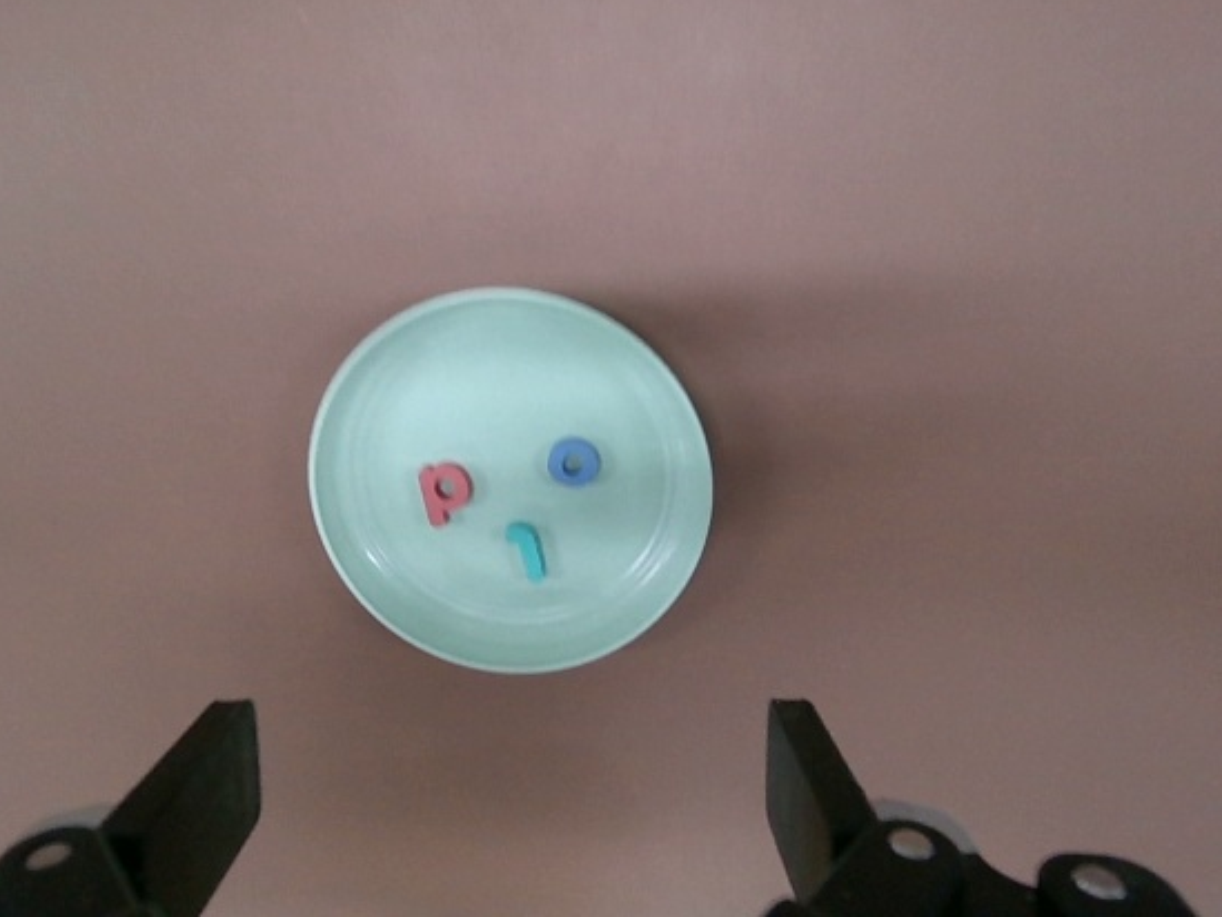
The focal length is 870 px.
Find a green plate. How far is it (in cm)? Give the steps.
Position in the image: (477, 381)
Opposite edges: (310, 480), (711, 480)
Apparent span = 711 - 310 = 401 px
Real span: about 19.5 cm
Depth = focal length * real span / apparent span = 870 * 19.5 / 401 = 42.3 cm
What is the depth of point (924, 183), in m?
0.395
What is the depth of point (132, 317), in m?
0.434
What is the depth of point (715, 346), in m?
0.420
